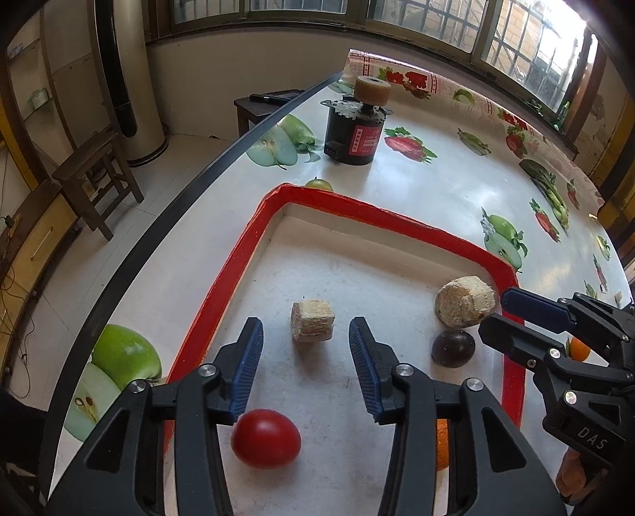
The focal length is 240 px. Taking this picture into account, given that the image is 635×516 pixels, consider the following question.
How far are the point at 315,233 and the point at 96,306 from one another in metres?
0.180

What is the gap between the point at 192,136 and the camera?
1.607 meters

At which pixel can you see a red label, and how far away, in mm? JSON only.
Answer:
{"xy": [366, 141], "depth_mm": 215}

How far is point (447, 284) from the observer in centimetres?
14.0

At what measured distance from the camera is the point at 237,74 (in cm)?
110.2

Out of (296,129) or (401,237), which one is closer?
(401,237)

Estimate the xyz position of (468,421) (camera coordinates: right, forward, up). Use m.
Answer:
(0.050, 0.050, -0.049)

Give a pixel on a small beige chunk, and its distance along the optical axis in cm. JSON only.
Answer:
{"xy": [312, 321], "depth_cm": 12.1}

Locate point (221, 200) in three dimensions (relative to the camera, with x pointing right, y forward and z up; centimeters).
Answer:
(-6.2, 17.0, 4.5)

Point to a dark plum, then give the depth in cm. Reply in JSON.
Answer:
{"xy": [453, 349], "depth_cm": 11.8}

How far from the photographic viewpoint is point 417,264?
0.564ft

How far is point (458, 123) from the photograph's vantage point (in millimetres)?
367

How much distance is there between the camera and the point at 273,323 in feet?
0.467

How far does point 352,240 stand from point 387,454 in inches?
5.84

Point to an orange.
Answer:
[441, 445]

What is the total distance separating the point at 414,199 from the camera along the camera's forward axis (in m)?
0.220

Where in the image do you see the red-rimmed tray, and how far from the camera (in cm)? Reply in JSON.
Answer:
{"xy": [238, 274], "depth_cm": 13.9}

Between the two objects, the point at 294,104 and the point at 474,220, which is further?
the point at 294,104

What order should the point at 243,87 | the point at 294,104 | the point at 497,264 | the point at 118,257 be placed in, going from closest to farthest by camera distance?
the point at 497,264 → the point at 294,104 → the point at 118,257 → the point at 243,87

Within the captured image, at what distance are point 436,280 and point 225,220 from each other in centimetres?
16.2

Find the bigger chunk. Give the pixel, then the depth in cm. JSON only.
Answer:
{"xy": [464, 301], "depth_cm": 12.6}

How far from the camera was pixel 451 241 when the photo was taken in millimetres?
157

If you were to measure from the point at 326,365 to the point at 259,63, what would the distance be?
4.873 ft
